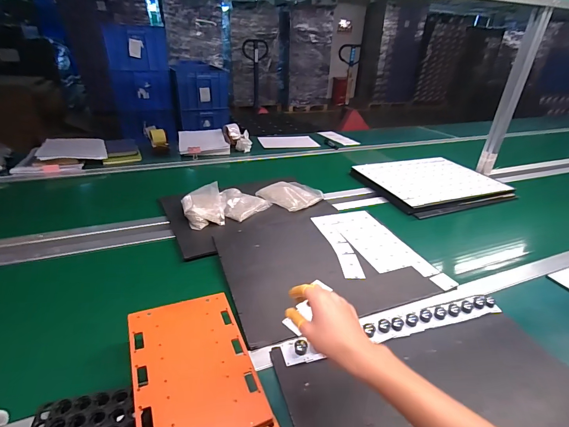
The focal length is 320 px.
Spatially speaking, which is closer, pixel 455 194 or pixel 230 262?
pixel 230 262

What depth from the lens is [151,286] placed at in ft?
2.40

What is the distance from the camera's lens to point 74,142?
1.28 m

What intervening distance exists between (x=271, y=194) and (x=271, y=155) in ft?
1.74

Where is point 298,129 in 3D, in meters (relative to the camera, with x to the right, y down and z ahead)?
(0.128, -0.767, 2.875)

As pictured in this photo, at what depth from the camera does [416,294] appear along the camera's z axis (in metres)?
0.67

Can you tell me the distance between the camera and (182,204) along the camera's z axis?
917 millimetres

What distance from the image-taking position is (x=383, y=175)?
3.878 feet

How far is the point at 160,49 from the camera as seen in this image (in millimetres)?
2172

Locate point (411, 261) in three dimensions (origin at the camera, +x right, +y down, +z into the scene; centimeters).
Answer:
(31.3, 11.8, 77.7)

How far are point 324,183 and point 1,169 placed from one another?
1276mm

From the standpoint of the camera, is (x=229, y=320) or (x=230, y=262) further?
(x=230, y=262)

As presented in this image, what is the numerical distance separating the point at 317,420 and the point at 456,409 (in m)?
0.20

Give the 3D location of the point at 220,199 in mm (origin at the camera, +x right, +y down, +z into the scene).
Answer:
(-189, -40, 927)

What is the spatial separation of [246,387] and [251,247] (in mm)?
385

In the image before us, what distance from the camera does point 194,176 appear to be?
190.2 centimetres

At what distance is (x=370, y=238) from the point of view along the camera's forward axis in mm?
852

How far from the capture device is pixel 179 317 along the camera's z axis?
1.718ft

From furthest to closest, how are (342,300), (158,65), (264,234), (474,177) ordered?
(158,65), (474,177), (264,234), (342,300)

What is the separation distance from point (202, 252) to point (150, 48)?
194.9cm

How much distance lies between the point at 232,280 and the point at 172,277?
0.526 ft

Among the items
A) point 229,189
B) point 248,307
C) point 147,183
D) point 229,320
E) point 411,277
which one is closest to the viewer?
point 229,320

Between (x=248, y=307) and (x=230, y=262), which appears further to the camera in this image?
(x=230, y=262)
